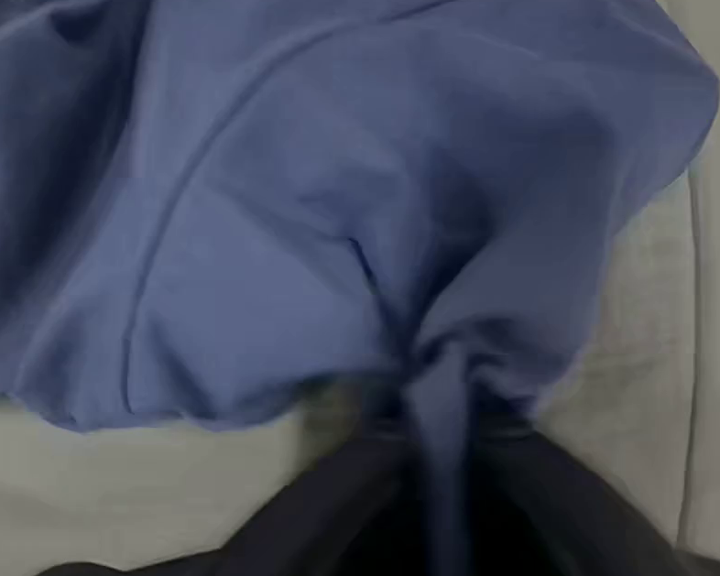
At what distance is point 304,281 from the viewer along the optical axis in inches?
4.52

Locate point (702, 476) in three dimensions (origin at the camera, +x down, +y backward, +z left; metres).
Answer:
(0.052, -0.108, -0.082)

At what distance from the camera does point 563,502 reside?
0.226 feet

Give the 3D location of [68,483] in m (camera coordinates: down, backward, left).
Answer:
(0.055, -0.124, 0.079)

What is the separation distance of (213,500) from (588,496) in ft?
0.293

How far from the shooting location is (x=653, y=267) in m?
0.130

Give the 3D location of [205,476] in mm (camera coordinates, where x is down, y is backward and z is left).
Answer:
(48, -124, 39)

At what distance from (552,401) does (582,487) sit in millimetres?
51

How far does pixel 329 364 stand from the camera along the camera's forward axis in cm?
12.1

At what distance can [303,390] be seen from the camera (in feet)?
0.423

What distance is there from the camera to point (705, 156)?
0.141 m

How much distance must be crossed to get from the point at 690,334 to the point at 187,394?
0.130 m

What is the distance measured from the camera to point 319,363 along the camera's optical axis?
4.75 inches

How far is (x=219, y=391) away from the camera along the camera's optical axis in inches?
4.86

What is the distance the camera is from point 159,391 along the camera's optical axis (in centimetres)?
12.3
